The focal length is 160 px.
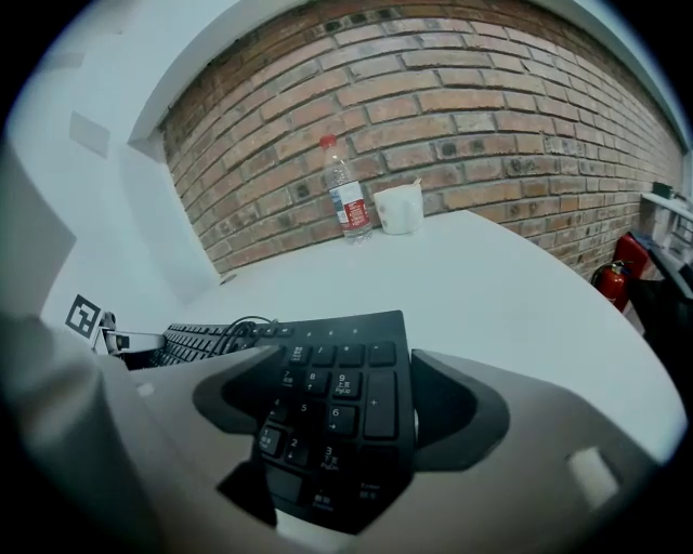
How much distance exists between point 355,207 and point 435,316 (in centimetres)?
24.4

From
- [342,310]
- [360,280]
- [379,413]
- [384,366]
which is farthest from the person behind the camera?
[360,280]

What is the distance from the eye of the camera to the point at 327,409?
0.235ft

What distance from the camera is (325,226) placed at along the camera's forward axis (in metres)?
0.43

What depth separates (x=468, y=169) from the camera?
11.63 inches

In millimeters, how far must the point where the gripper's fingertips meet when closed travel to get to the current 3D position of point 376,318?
35

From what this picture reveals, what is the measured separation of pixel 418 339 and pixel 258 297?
0.934ft

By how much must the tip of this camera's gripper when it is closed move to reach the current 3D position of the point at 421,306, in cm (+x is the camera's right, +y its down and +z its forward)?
(8.2, -1.7, 4.7)

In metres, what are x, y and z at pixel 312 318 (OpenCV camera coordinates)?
(-0.041, 0.058, 0.193)

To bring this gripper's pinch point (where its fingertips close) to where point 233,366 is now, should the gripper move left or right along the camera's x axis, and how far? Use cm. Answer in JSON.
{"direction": "left", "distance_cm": 4.4}

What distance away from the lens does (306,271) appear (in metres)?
0.32

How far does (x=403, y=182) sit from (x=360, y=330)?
35.9cm

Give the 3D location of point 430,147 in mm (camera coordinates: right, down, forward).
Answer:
(186, -274, 292)

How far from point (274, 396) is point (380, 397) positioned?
0.06 metres

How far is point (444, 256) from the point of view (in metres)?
0.21

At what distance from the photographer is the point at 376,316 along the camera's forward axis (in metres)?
0.11

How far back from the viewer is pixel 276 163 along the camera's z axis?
1.180ft

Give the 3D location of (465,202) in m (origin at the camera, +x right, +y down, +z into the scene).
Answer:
(0.289, -0.166, 0.335)

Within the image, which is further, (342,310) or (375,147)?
(375,147)

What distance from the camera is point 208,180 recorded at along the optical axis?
39.8 centimetres

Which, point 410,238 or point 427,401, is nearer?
point 427,401

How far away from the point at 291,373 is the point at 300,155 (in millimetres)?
434

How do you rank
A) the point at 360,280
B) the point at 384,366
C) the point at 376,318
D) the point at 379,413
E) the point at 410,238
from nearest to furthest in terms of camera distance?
the point at 379,413
the point at 384,366
the point at 376,318
the point at 360,280
the point at 410,238

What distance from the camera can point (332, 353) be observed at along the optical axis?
9.9cm

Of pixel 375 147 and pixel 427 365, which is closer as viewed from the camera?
pixel 427 365

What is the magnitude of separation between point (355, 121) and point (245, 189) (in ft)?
1.13

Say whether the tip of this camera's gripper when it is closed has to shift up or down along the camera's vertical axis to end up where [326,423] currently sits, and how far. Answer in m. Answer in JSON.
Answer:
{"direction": "down", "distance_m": 0.025}
